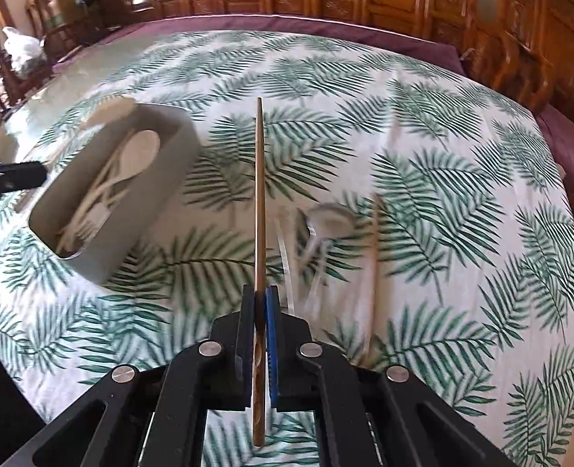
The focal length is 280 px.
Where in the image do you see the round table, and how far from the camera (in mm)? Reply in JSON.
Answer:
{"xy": [442, 139], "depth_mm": 328}

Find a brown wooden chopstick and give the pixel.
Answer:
(259, 193)

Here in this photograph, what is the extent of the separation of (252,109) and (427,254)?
287 millimetres

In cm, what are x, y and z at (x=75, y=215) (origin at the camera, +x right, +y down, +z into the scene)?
(-23.5, -1.9, 24.5)

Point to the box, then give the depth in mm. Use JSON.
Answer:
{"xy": [152, 193], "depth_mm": 246}

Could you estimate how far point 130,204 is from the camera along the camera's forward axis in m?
0.221

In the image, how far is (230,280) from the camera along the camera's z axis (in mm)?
229

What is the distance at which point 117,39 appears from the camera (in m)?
0.998

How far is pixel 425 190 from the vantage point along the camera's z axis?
279 millimetres

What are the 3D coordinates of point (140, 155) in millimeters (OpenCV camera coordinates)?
(-170, -91, 284)

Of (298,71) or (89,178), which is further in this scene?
(298,71)

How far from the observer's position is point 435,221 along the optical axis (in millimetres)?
259

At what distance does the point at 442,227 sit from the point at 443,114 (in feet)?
0.739

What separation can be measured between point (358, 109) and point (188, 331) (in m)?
0.346

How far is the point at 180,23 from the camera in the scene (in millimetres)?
994

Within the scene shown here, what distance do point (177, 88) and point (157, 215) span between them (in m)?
0.275

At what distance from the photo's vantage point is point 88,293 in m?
0.217

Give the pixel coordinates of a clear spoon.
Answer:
(327, 220)

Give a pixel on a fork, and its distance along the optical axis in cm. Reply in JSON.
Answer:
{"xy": [94, 215], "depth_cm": 24.8}

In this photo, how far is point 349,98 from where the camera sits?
0.370 metres

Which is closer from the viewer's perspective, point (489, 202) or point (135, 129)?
point (489, 202)

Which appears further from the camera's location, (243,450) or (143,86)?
(143,86)
